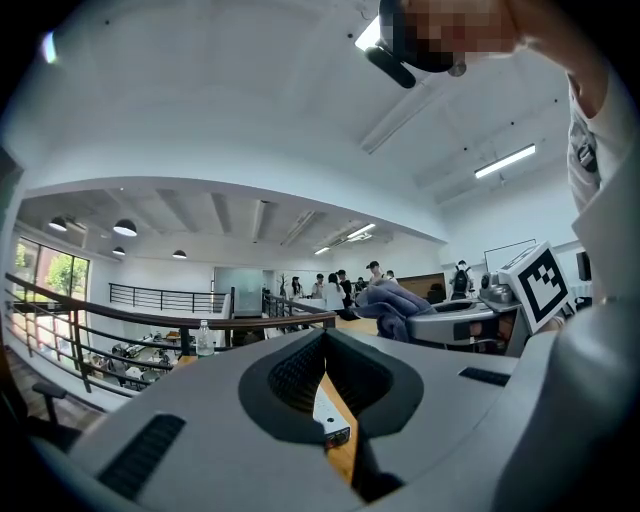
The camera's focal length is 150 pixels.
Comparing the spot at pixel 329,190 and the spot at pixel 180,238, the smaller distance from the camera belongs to the spot at pixel 329,190.
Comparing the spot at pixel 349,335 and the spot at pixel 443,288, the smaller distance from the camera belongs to the spot at pixel 349,335.
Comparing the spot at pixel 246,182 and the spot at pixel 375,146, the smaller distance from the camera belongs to the spot at pixel 246,182.
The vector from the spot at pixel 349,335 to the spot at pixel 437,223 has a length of 13.0 feet.
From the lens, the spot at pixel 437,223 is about 9.6 feet away.
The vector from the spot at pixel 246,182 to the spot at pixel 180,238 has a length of 18.0 feet.
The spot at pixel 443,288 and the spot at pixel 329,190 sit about 12.6 feet from each other.
